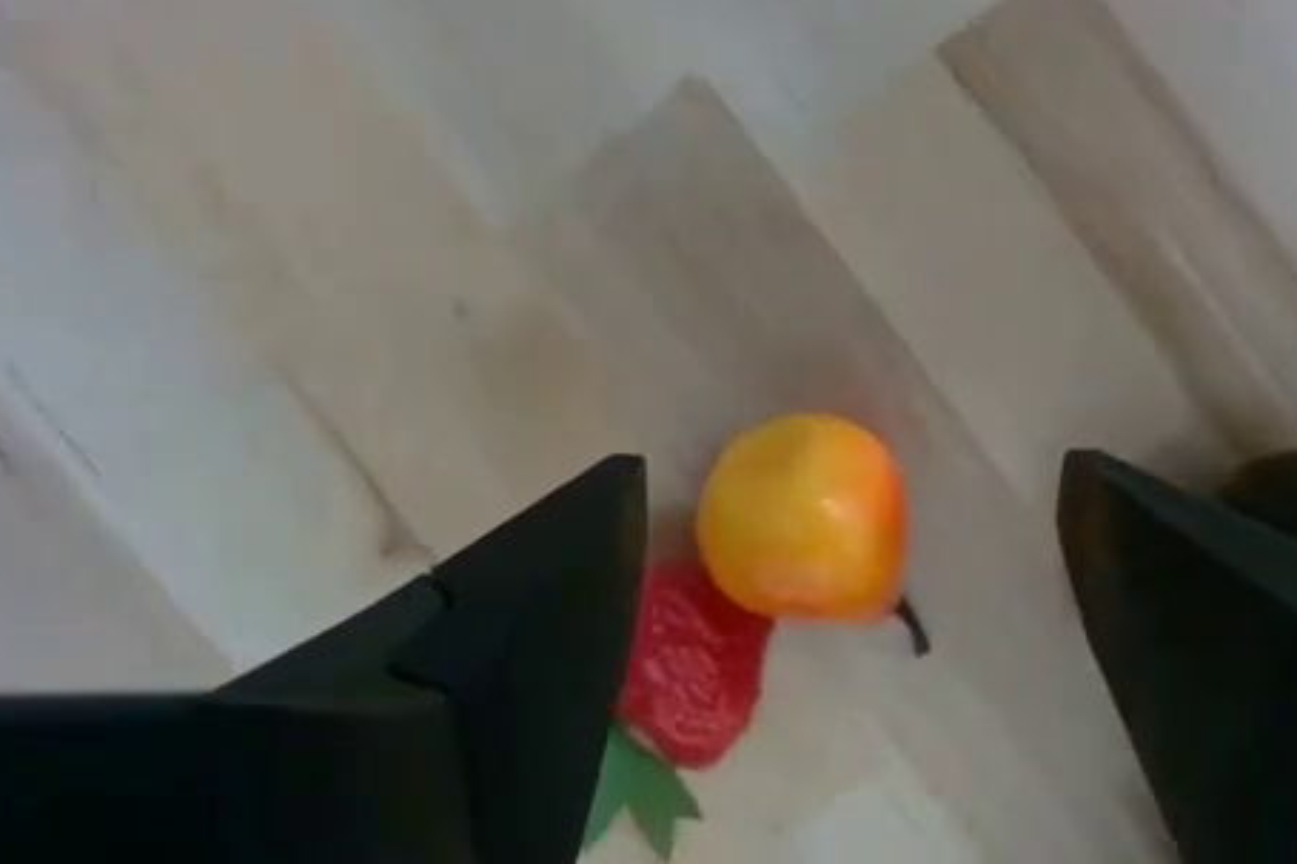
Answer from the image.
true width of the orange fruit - 3.0 centimetres
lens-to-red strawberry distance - 13.7 centimetres
